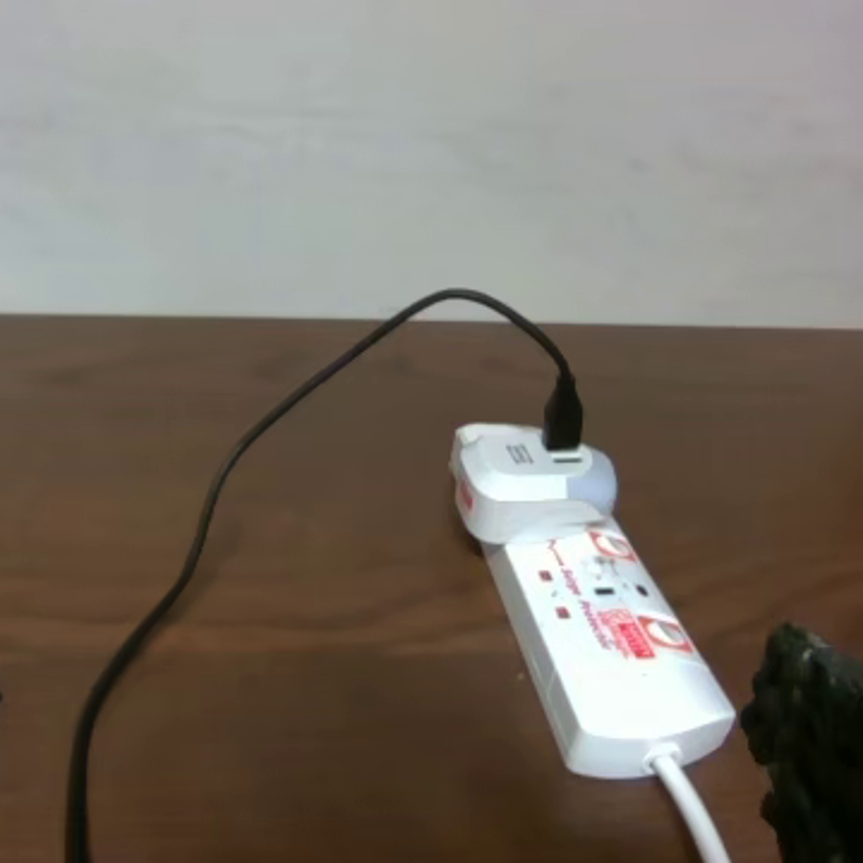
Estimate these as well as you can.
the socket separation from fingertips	9.3in
